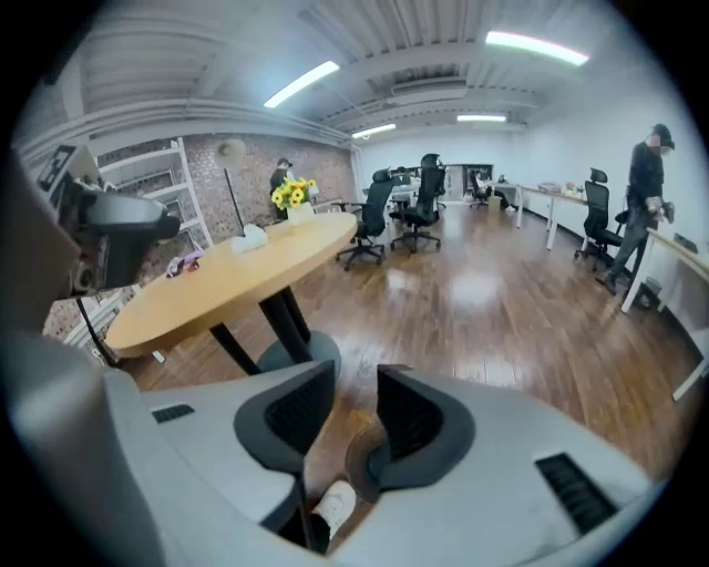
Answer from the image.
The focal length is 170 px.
<question>between the spot at pixel 339,261 and the spot at pixel 407,162 which is further from camera
A) the spot at pixel 407,162
B) the spot at pixel 339,261</question>
<answer>A</answer>
<question>How far off is the spot at pixel 470,205 from whoever took this picture?
A) 6.5 metres
B) 4.3 metres</question>
<answer>B</answer>
<question>What's the camera's distance to the spot at pixel 311,295?
A) 0.8 metres
B) 1.6 metres</question>
<answer>B</answer>
<question>From this vantage point, how far off is the spot at pixel 242,208?
A) 1.2 metres
B) 4.6 metres
C) 2.4 metres</question>
<answer>C</answer>
